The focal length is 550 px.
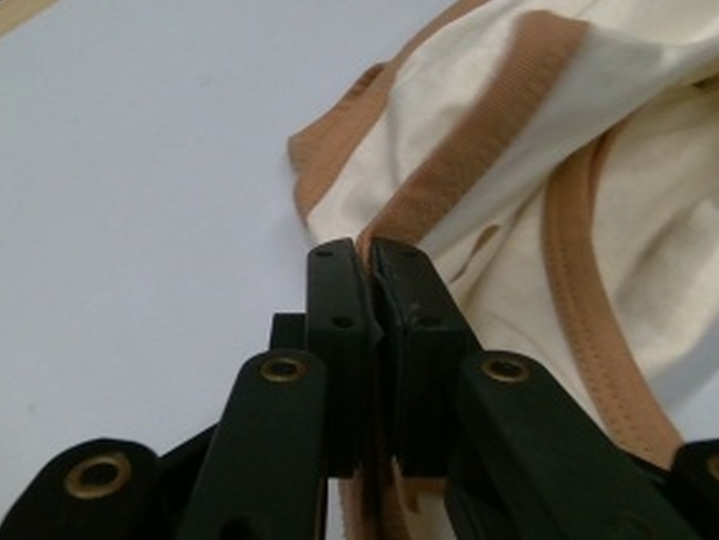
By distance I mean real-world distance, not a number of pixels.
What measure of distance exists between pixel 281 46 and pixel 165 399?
0.538 ft

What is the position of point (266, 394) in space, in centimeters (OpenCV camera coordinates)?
(-1.1, 1.5, 6.6)

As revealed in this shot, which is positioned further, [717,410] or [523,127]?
[717,410]

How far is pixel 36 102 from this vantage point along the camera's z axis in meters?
0.26

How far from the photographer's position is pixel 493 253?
0.15m

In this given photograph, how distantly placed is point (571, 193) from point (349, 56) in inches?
4.65

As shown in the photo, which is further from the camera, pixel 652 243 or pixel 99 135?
pixel 99 135

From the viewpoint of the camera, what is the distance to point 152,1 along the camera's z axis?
28.6 centimetres

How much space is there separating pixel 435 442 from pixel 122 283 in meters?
0.14

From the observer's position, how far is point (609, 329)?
13.1cm

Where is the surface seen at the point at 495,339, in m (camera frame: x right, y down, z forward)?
(0.035, 0.018, 0.145)

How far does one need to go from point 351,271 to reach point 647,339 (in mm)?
83

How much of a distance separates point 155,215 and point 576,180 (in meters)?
0.15

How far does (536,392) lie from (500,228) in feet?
0.29

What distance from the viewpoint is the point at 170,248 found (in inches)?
7.63

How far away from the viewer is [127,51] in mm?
265

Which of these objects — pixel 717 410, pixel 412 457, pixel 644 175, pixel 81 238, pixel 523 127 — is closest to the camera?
pixel 412 457

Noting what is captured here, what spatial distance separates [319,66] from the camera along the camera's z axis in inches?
9.19

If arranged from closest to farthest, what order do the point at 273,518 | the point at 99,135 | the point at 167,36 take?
the point at 273,518 → the point at 99,135 → the point at 167,36

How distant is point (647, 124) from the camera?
17.5 centimetres

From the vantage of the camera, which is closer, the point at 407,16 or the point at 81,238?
the point at 81,238

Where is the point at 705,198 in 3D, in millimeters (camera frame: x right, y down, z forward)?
(92, -19, 153)

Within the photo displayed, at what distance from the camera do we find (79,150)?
0.760ft
